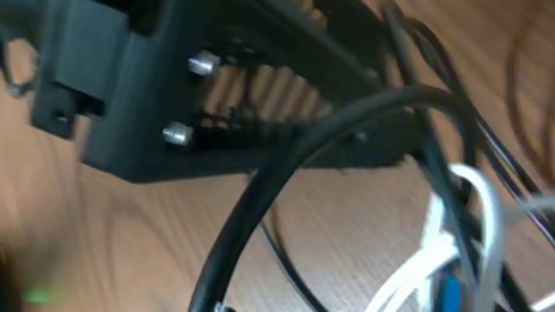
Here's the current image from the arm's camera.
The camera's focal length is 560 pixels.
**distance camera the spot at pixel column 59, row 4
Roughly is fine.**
Approximately 13 centimeters.

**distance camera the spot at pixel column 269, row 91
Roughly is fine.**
Approximately 15 centimeters.

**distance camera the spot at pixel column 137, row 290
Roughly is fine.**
Approximately 42 centimeters.

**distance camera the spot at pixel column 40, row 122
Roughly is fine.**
Approximately 15 centimeters.

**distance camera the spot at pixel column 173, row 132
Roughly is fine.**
Approximately 14 centimeters.

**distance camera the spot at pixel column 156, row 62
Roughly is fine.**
Approximately 13 centimeters.

